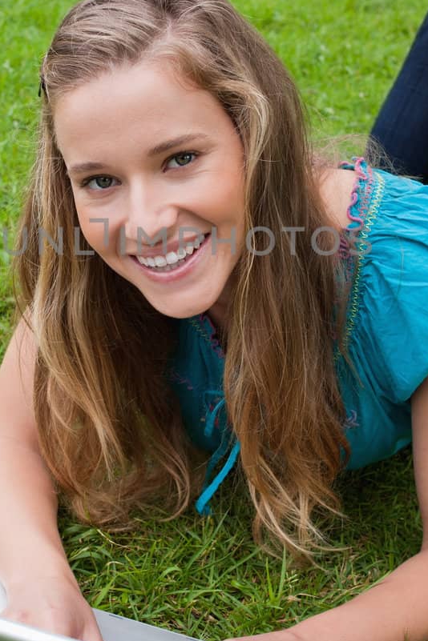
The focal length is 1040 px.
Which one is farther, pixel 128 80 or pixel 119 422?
pixel 119 422

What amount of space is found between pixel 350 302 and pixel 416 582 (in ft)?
1.53

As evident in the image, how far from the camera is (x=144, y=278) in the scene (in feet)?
5.22

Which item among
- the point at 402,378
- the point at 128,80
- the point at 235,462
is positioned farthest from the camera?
the point at 235,462

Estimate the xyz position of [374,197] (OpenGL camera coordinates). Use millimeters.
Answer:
(286, 221, -1854)

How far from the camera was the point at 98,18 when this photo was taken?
156cm

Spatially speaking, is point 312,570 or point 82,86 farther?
point 312,570

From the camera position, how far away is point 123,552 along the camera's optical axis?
6.36 ft

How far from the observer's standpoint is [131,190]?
1512mm

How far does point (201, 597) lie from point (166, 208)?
74cm

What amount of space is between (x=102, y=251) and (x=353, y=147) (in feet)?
3.05

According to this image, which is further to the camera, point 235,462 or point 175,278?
point 235,462

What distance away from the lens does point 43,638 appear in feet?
3.19

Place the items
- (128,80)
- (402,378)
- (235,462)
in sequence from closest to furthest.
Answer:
(128,80), (402,378), (235,462)

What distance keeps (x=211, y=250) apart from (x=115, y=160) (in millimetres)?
209

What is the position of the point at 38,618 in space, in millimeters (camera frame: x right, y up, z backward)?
(-262, -443, -1588)

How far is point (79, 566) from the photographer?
1.91 m

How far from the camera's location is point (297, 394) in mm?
1776

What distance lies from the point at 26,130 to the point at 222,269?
2156mm

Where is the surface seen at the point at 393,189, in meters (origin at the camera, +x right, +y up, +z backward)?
(0.33, 0.24, -1.90)

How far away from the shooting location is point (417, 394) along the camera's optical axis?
1.78 meters

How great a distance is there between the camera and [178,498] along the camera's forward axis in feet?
6.62

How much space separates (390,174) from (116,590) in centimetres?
92
